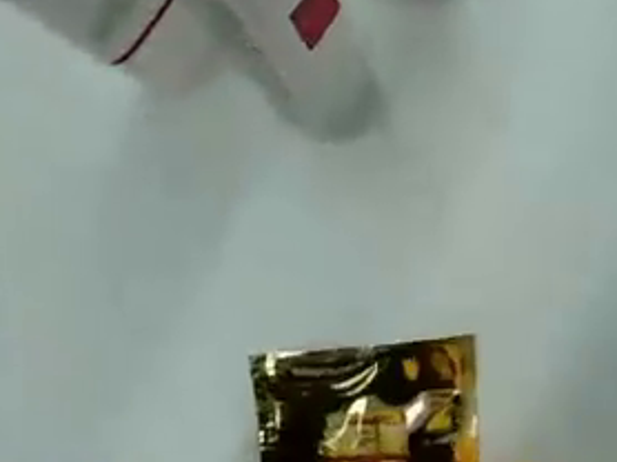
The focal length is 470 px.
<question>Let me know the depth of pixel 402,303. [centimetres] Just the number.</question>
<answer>13.3</answer>
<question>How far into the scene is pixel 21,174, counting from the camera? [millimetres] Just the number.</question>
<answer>194</answer>
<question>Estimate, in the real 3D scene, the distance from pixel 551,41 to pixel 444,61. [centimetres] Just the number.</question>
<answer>3.9</answer>
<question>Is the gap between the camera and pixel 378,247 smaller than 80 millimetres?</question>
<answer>nope</answer>
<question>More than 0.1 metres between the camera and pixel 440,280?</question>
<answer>yep</answer>
